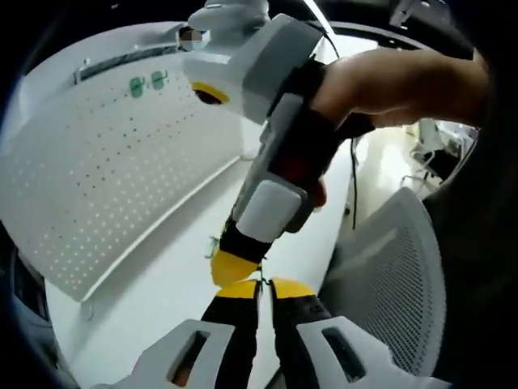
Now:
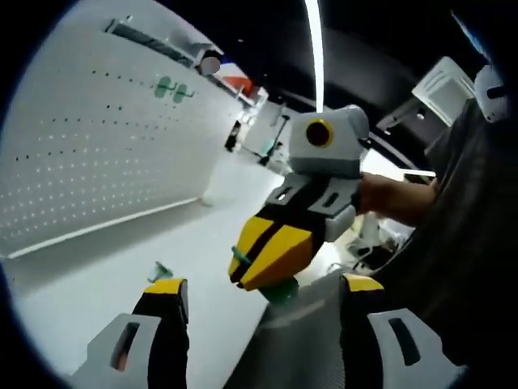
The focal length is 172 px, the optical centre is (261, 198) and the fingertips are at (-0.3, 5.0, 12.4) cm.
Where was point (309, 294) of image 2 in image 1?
[376, 224]
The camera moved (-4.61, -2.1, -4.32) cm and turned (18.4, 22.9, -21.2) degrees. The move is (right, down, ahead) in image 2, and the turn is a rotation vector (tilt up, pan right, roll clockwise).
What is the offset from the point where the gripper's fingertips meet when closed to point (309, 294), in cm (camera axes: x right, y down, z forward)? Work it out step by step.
Match in image 1: (376, 224)
Lens distortion: too large to triangulate
Estimated depth ≈ 28.7 cm
Right of the camera ≈ 9.3 cm
Down from the camera ≈ 18.6 cm
From the fingertips = (right, down, depth) - fingertips = (9.3, 18.6, 28.7) - (-0.3, 5.0, 12.4) = (9.6, 13.6, 16.3) cm
If I closed now, would that point be between the fingertips? no
